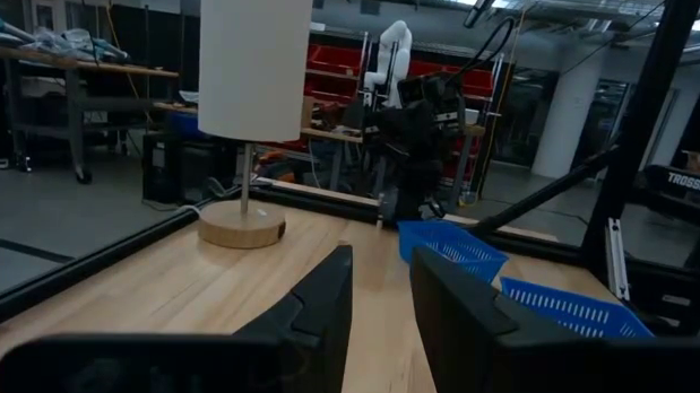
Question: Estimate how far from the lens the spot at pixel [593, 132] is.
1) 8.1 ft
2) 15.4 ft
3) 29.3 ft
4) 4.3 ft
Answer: 2) 15.4 ft

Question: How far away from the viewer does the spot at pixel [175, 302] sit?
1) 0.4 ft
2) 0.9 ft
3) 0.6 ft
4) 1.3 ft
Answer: 4) 1.3 ft

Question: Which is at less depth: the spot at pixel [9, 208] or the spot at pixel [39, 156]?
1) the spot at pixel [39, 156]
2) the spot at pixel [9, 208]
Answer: 2) the spot at pixel [9, 208]

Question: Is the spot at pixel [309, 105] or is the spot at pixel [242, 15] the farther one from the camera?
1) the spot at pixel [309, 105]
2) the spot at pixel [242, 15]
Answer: 1) the spot at pixel [309, 105]

